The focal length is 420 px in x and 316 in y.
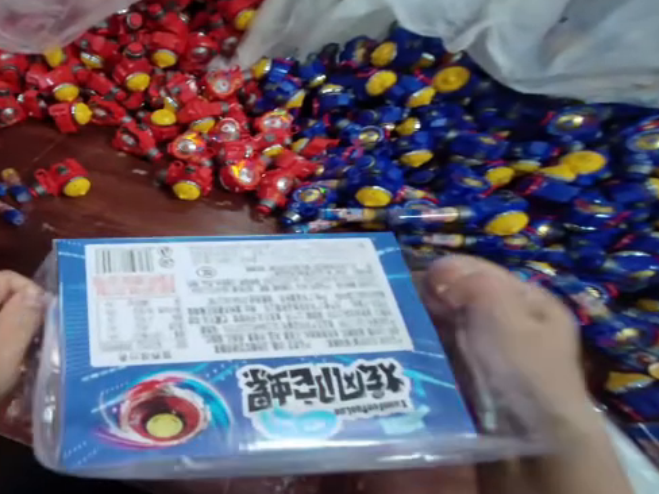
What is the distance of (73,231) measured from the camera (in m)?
0.475

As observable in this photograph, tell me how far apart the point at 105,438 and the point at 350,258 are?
7.25 inches

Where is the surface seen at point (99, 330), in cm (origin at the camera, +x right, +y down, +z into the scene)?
(-10.5, 5.3, 18.3)

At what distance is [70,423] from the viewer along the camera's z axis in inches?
6.19

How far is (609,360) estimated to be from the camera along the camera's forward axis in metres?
0.687

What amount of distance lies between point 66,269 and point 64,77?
546mm

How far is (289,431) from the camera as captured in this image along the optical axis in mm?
205

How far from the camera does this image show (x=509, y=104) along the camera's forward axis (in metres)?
0.790

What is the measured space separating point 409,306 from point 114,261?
0.166 m

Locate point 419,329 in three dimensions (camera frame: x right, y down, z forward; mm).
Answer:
(45, 59, 270)

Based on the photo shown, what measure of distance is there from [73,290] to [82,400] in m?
0.071

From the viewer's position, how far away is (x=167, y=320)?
203 mm

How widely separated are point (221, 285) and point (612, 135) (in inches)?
29.99

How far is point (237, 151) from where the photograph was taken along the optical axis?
62.2 centimetres

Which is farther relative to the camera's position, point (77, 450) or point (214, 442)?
point (214, 442)

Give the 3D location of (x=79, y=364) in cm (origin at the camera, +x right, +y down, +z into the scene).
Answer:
(-10.9, 7.3, 17.0)

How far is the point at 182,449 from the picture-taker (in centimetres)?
17.6

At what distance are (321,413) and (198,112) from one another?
0.580m

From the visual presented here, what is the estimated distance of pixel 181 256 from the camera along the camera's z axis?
225 mm
